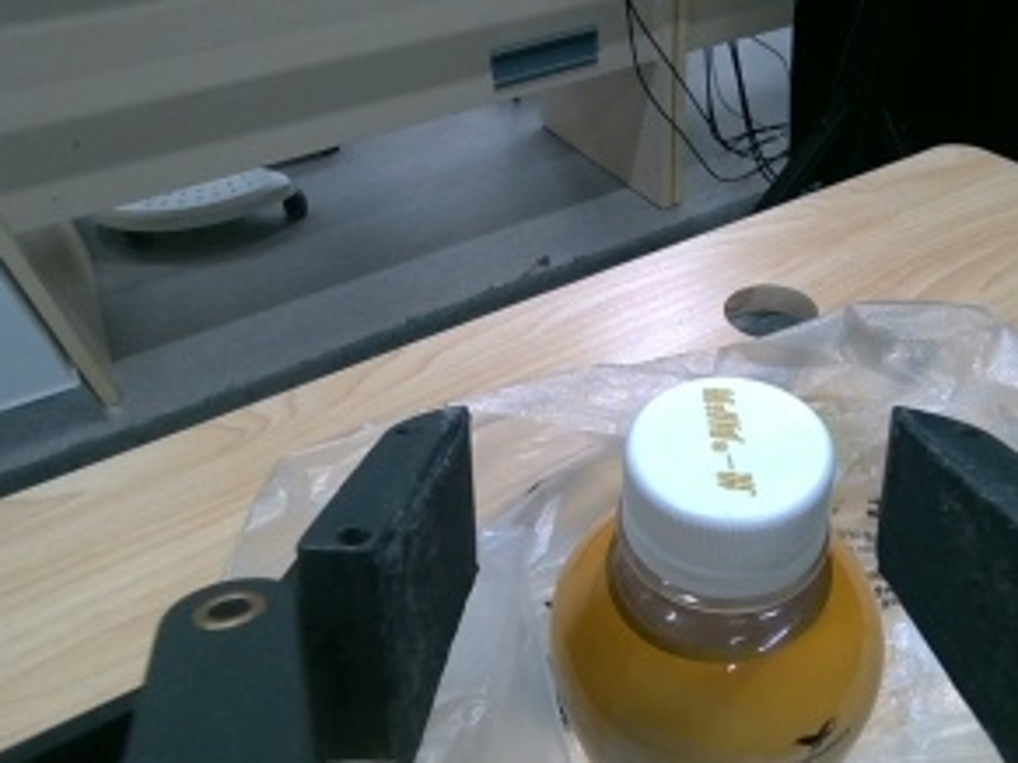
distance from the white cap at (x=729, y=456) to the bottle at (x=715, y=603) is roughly 2.1 centimeters
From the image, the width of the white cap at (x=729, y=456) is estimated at 2.8 centimeters.
